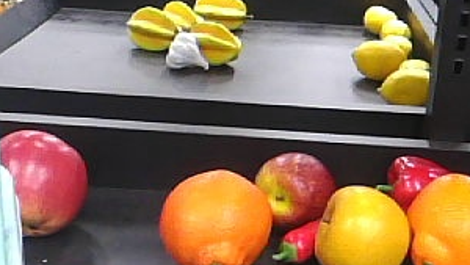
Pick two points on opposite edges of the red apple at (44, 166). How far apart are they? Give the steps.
True size: about 9.3 cm
Edges: (34, 131), (63, 228)
Apparent size = sqrt((63 - 34)^2 + (228 - 131)^2) = 101 px
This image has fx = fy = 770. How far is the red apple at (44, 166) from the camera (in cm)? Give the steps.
Distance = focal length * true size / apparent size = 770 * 9.3 / 101 = 70.9 cm
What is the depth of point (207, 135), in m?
0.808
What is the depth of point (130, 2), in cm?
158.0
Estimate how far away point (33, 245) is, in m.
0.711
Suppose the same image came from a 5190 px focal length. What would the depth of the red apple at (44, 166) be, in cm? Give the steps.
Distance = focal length * true size / apparent size = 5190 * 9.3 / 101 = 477.9 cm
